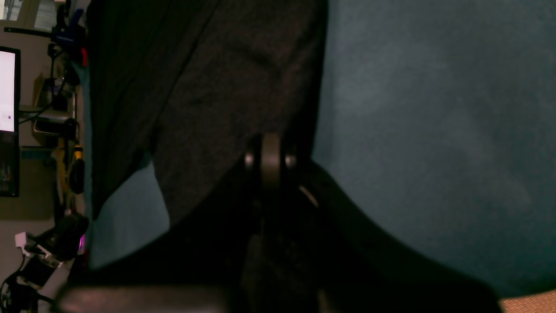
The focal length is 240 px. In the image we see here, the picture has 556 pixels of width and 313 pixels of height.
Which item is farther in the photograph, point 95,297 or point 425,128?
point 425,128

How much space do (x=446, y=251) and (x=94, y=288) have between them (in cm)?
10.8

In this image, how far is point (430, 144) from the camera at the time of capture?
0.093 metres

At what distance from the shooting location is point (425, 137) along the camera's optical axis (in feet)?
0.308

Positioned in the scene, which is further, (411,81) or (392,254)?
(411,81)

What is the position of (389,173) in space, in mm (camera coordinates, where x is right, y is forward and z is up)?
(48, 104, -7)

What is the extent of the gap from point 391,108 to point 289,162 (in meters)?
0.051

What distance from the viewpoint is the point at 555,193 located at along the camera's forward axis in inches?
2.73

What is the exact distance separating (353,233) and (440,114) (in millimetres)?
62

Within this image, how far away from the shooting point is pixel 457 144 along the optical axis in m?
0.087

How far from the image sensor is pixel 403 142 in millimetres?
100

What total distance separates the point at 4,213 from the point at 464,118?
207.3cm

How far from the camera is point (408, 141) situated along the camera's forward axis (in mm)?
98

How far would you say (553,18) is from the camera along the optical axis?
68mm

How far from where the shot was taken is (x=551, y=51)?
6.9cm

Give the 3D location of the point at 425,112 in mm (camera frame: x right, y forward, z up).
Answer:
(58, 94, 17)

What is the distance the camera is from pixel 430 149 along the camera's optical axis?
0.305 ft

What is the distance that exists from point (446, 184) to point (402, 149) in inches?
0.82

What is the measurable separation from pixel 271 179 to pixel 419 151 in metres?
0.060

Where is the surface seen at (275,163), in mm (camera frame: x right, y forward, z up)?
(-1, 91, -2)
